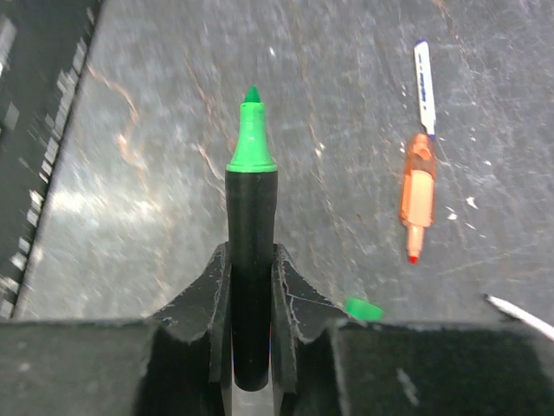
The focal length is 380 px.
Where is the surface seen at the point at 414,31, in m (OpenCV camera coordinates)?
(0.141, -0.182, 0.391)

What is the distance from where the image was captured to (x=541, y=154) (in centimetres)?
36.9

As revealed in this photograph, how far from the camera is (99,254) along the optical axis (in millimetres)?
272

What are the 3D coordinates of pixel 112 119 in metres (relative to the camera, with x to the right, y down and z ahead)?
(-0.139, -0.075, 0.307)

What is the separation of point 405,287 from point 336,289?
58 millimetres

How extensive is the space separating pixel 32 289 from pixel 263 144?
23.5 centimetres

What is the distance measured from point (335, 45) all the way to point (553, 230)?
0.263m

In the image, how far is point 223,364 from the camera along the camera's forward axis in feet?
0.262

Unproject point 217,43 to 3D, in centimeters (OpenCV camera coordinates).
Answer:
(-5.6, -15.4, 34.7)

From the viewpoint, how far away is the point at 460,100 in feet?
1.224

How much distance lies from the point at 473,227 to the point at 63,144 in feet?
1.153

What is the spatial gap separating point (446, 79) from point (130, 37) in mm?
306

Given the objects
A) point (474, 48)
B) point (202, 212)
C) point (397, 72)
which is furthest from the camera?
point (474, 48)

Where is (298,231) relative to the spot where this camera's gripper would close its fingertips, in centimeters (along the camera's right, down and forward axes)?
(2.6, 0.2, 15.5)

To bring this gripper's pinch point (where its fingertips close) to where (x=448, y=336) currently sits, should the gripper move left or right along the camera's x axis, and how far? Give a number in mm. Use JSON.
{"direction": "right", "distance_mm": 25}

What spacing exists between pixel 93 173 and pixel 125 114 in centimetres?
5.8

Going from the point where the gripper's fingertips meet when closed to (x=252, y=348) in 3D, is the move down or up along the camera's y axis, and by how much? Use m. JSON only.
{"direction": "down", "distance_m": 0.029}

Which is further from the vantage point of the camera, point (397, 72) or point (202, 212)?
point (397, 72)

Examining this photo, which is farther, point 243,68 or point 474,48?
point 474,48

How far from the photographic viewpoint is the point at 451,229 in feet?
1.075

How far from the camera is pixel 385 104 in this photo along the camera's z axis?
0.357 metres

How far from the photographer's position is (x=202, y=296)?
9.2 cm

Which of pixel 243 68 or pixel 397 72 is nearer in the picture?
pixel 243 68

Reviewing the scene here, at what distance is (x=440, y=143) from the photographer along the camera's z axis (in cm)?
35.3

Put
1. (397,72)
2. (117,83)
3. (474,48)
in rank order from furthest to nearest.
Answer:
(474,48) > (397,72) > (117,83)

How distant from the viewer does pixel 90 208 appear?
0.281 meters

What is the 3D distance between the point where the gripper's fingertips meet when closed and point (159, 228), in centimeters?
15.9
